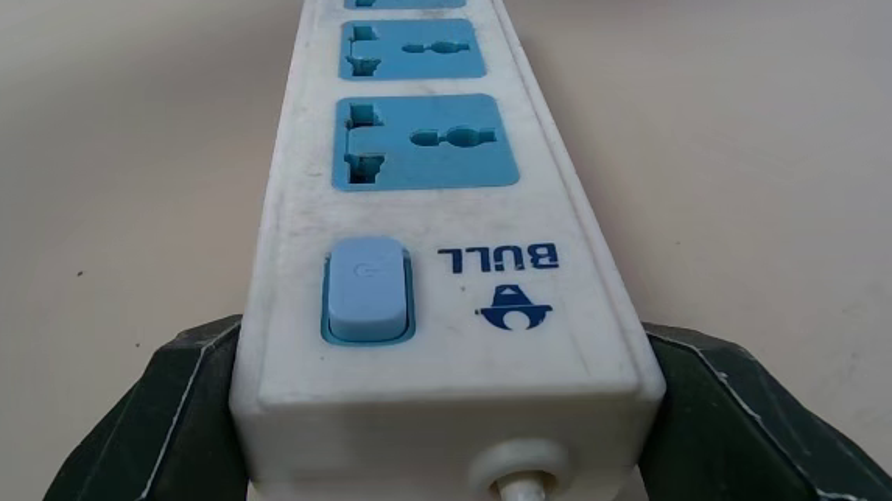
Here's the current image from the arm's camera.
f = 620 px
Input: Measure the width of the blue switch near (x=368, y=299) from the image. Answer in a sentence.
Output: To grasp the blue switch near (x=368, y=299), the gripper must open about 11mm.
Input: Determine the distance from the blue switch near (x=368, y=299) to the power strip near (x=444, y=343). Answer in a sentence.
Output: The segment joining the blue switch near (x=368, y=299) and the power strip near (x=444, y=343) has a length of 12mm.
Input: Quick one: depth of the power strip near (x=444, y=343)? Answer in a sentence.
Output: In this image, the depth of the power strip near (x=444, y=343) is roughly 80mm.
